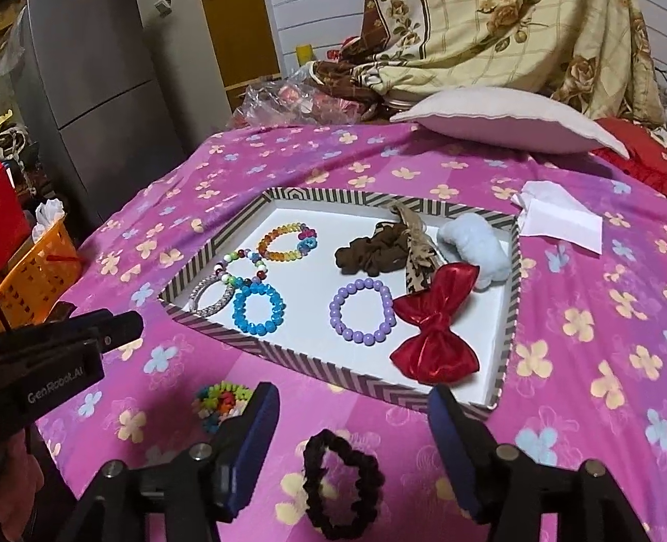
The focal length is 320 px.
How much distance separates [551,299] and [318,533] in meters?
0.284

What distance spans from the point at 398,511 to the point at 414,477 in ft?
0.086

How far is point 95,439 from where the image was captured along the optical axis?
0.719ft

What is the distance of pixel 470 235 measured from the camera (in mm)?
275

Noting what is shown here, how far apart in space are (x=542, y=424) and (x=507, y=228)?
21.3cm

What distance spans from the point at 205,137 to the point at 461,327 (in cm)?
181.6

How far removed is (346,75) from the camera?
87.2 centimetres

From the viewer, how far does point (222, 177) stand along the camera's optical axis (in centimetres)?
63.1

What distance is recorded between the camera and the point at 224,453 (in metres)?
0.073

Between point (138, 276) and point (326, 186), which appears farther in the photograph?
point (326, 186)

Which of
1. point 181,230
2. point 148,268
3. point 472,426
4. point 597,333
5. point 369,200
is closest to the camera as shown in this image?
point 472,426

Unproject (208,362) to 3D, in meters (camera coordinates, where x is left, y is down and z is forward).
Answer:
(0.120, 0.083, 0.274)

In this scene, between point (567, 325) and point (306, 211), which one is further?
point (306, 211)

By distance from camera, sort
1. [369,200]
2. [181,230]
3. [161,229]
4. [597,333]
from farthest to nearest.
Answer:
1. [161,229]
2. [181,230]
3. [369,200]
4. [597,333]

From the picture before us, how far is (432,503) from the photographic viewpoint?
15.3 cm

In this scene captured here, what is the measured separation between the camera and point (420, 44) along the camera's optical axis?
78.5 cm

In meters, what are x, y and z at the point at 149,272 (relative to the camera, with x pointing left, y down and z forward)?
(0.273, -0.004, 0.413)

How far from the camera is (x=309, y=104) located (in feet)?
3.002

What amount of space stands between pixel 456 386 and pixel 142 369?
30.4 centimetres

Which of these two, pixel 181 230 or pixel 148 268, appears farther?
pixel 181 230

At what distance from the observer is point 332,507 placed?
163 millimetres

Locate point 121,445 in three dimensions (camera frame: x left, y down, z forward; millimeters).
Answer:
(205, 155, 214)

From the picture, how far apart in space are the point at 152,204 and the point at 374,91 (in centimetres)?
67.8
